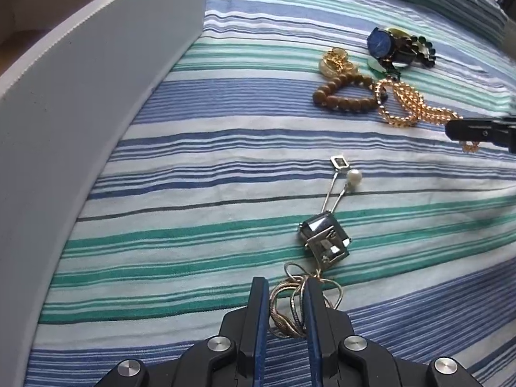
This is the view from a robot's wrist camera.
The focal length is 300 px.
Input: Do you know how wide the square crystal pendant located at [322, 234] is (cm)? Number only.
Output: 2.3
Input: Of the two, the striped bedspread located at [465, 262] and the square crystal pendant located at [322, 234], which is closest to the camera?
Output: square crystal pendant
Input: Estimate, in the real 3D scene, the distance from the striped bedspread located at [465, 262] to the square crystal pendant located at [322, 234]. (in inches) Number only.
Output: 5.1
